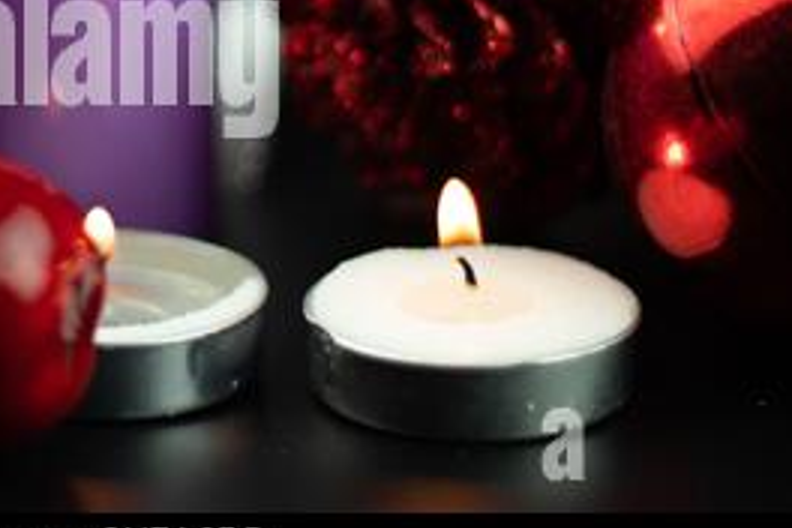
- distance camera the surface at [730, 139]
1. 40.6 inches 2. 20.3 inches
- 2. 20.3 inches
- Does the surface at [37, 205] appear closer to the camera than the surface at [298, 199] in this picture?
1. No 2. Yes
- 2. Yes
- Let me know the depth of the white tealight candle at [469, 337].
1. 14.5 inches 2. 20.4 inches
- 2. 20.4 inches
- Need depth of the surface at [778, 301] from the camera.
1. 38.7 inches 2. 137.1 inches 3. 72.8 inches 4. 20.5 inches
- 4. 20.5 inches
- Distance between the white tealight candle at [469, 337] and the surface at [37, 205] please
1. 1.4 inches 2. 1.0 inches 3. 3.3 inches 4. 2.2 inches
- 4. 2.2 inches
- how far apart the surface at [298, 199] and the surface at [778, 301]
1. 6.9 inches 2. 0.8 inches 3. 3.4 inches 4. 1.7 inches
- 3. 3.4 inches
